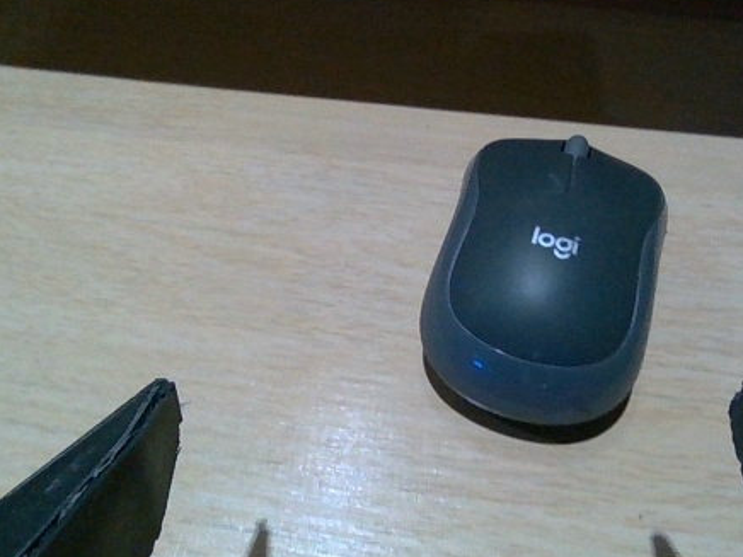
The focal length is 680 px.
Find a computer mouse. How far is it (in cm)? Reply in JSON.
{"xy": [535, 315], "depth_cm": 15.6}
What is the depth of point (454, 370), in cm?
16.2
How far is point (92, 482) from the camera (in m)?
0.076
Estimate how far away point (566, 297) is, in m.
0.157
